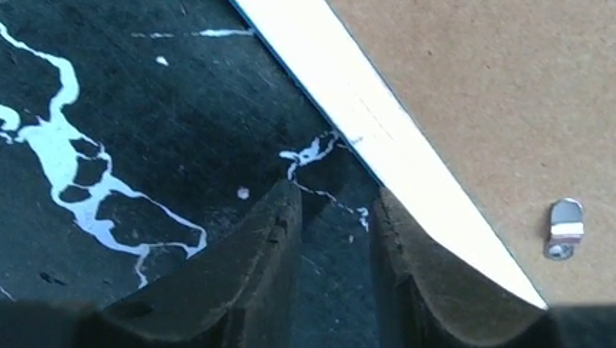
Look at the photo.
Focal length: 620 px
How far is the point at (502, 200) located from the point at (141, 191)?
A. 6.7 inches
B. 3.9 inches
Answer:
B
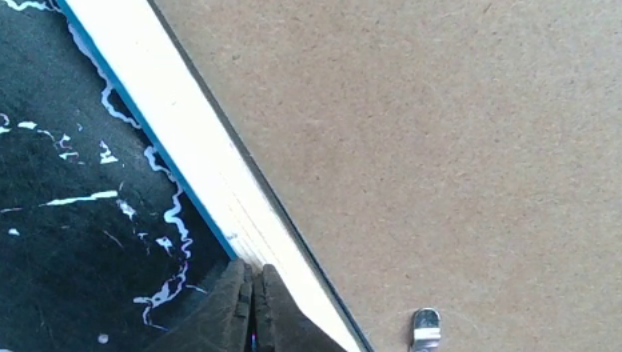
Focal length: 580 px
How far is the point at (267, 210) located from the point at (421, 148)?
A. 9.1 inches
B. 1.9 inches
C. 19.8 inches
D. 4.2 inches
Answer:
B
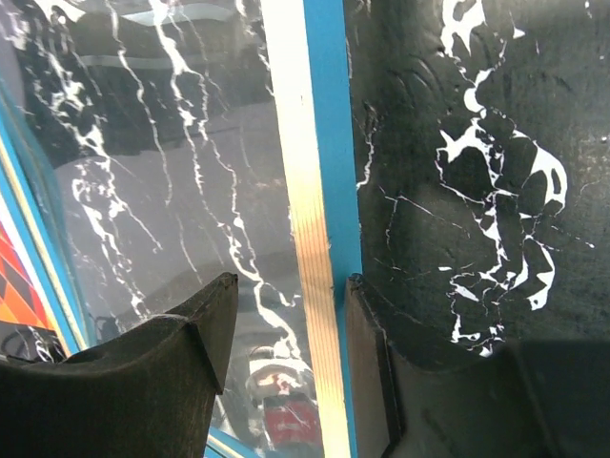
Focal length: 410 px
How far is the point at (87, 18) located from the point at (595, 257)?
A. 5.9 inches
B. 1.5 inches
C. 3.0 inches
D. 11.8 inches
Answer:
D
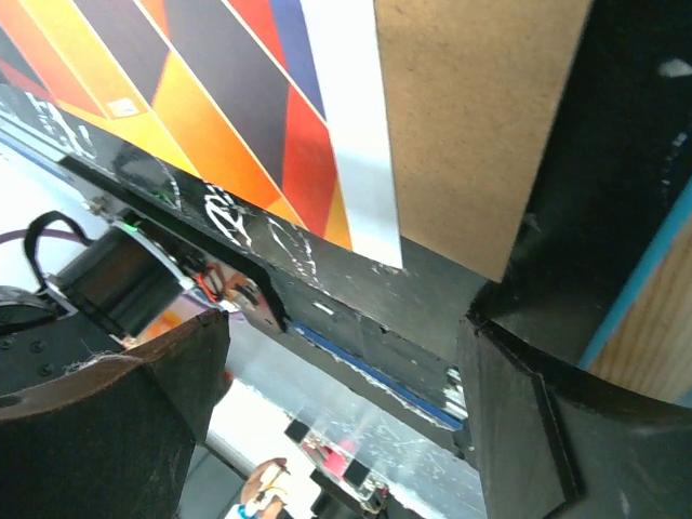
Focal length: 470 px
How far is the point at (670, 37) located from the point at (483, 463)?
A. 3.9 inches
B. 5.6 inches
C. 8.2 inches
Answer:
A
